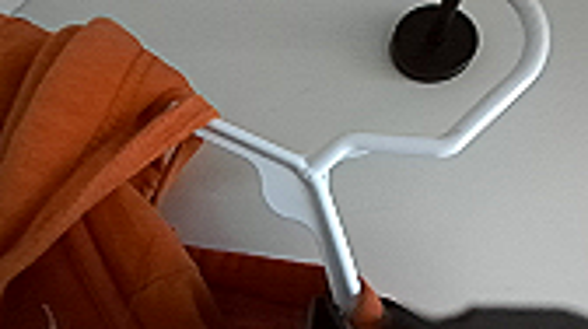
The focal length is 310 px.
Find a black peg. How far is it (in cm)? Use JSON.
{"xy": [432, 43], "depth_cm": 17.8}
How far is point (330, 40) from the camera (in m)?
0.194
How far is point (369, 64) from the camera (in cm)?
18.6
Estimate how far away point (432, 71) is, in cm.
17.8
